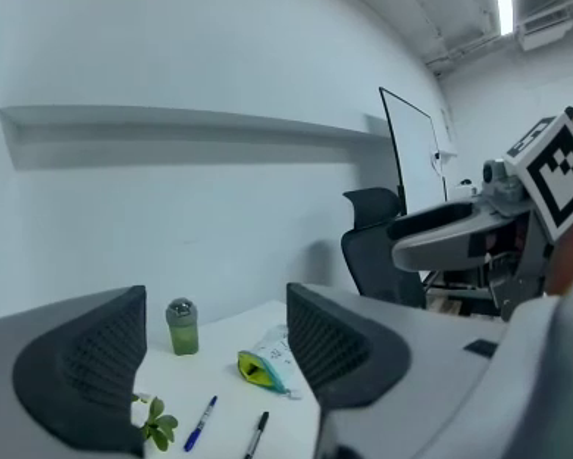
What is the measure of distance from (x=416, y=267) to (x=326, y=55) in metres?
1.357

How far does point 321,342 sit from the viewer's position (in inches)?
3.23

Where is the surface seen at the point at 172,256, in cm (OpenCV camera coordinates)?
(-38.6, 10.9, 71.2)

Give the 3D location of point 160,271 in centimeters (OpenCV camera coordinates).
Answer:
(-41.6, 16.1, 68.6)

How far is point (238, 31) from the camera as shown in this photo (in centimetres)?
66.9

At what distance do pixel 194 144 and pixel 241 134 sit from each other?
0.226 m

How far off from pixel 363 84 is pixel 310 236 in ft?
3.583

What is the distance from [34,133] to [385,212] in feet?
4.625

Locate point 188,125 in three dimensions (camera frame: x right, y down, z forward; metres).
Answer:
(-0.348, -0.378, 0.695)

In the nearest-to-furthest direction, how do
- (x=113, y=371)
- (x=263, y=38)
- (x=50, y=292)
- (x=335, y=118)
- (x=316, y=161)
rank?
(x=113, y=371) < (x=50, y=292) < (x=263, y=38) < (x=335, y=118) < (x=316, y=161)

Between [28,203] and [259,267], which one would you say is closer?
[28,203]

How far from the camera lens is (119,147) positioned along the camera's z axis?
1.811 ft

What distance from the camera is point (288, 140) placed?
1.053 meters

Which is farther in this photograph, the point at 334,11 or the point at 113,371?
the point at 334,11

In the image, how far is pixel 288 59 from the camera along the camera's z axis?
0.857m

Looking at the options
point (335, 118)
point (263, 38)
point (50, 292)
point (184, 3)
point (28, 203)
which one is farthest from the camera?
point (335, 118)

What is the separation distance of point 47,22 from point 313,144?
50.33 inches

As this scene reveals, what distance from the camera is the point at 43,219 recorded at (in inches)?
16.30

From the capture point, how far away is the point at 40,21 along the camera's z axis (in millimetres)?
189

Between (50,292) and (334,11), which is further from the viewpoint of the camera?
(334,11)

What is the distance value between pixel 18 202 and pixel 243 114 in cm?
81.3

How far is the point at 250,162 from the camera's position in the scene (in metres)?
0.909

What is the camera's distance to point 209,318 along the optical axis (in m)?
0.820
